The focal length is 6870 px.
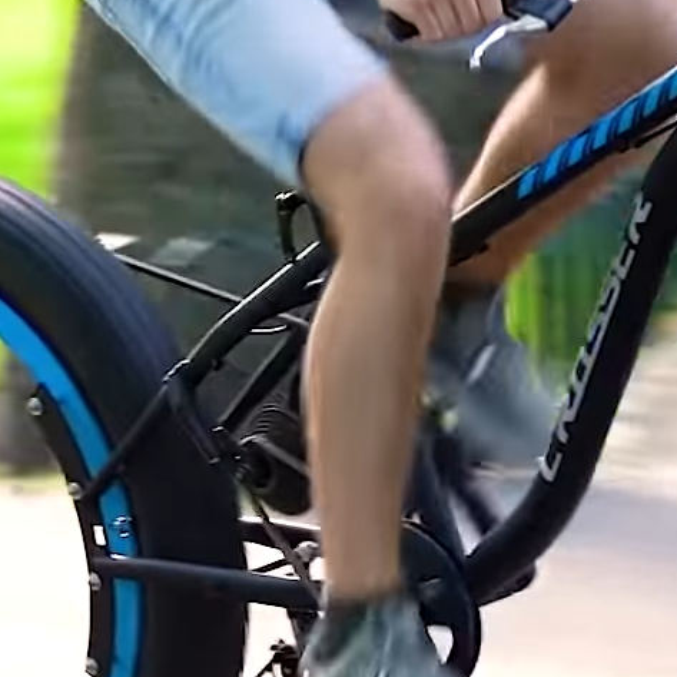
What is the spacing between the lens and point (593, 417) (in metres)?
8.14

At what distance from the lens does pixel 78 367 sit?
27.8ft

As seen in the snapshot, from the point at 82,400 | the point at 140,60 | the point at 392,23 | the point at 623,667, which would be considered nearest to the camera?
the point at 392,23

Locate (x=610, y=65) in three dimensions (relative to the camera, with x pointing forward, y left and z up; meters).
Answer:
(8.15, -0.32, 0.32)

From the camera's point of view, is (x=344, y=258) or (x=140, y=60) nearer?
(x=344, y=258)

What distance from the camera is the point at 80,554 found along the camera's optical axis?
11804 millimetres

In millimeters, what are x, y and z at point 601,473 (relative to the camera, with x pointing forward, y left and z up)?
(12725, -488, -249)

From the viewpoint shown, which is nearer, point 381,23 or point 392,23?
point 392,23

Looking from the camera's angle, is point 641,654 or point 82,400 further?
point 641,654

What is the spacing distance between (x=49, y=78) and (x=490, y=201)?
17.6 metres

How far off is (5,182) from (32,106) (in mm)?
15631

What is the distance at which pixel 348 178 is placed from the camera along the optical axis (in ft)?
24.9

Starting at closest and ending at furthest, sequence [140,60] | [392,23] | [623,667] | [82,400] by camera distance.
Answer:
[392,23], [82,400], [623,667], [140,60]

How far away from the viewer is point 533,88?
329 inches

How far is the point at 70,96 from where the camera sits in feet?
43.9

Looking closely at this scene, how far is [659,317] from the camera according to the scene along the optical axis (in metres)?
15.1

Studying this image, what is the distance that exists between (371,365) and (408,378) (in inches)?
2.4

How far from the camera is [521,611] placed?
11.1 m

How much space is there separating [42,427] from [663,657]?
2.15m

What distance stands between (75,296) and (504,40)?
1201 mm

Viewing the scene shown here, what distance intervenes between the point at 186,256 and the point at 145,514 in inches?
176

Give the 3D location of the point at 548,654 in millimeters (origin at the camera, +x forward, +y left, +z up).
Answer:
(10631, -326, -490)

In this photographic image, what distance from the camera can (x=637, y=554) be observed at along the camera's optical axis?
1181cm
